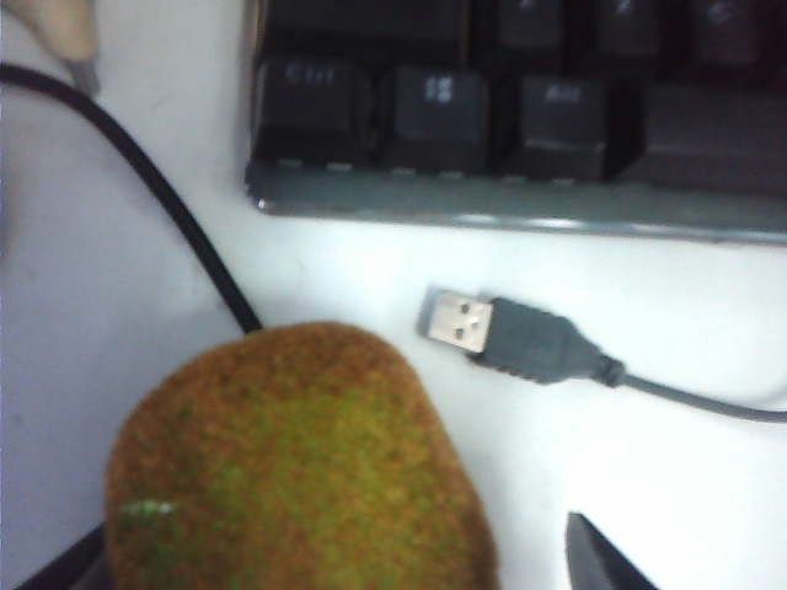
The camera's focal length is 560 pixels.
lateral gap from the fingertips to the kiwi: 6 mm left
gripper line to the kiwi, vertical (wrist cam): 21 mm up
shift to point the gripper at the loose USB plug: 28 mm right, 12 mm up
